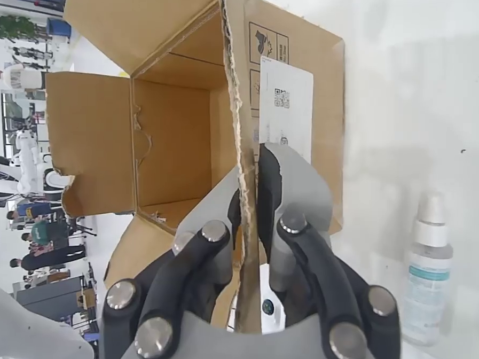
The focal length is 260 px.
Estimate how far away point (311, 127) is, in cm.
26.0
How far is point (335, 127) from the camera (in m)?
0.29
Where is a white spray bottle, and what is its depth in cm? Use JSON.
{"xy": [428, 267], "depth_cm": 22.1}
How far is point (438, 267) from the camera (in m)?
0.22
